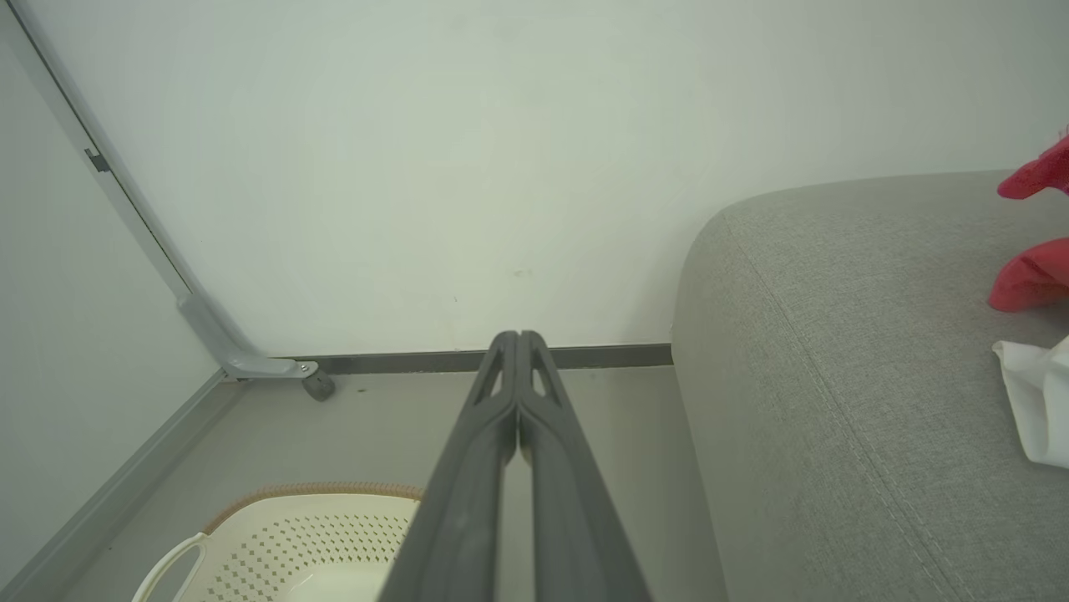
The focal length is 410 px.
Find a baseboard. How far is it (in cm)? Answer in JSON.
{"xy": [213, 400], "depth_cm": 79.0}
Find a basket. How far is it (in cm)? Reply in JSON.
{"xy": [302, 544], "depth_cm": 49.1}
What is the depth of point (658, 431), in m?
0.626
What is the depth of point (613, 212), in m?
0.577
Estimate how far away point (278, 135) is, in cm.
57.1
